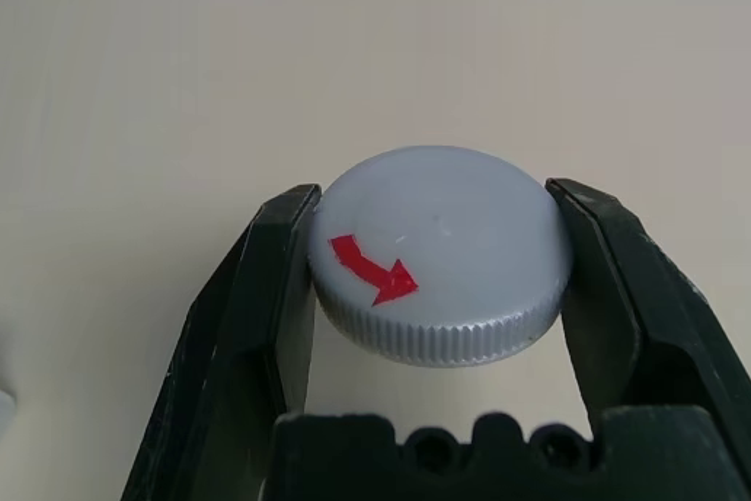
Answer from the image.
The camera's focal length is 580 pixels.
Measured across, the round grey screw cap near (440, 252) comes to 4.7 centimetres.
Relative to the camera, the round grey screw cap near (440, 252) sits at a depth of 10.1 centimetres.
